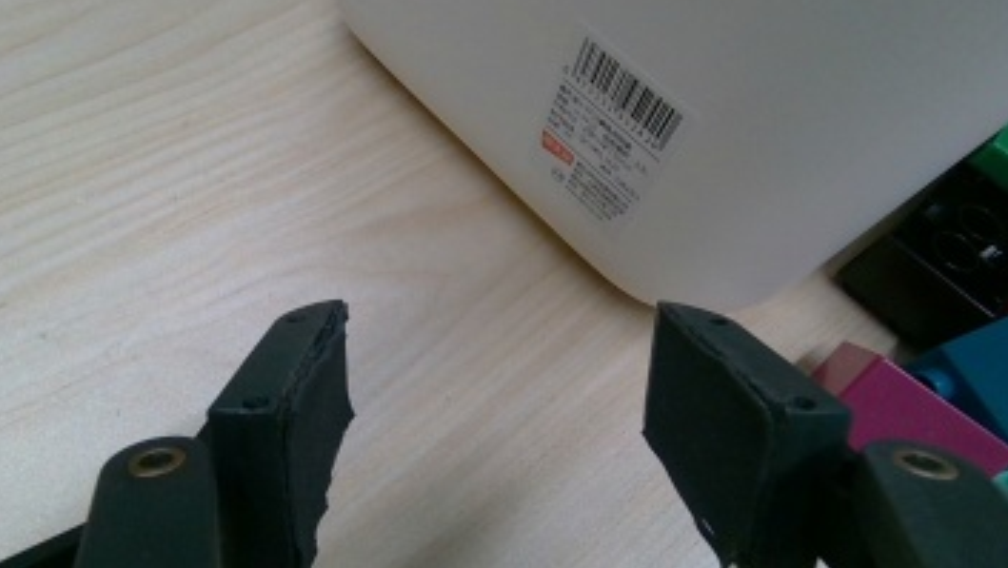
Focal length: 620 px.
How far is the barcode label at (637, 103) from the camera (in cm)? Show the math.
Actual span ~ 2.4 cm
Edge pixels: (580, 54), (673, 134)
Apparent span = sqrt((673 - 580)**2 + (134 - 54)**2) = 123 px
Distance = focal length * actual span / apparent span = 620 * 2.4 / 123 = 12.1 cm
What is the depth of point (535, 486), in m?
0.140
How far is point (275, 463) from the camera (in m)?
0.071
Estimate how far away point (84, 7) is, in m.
0.193
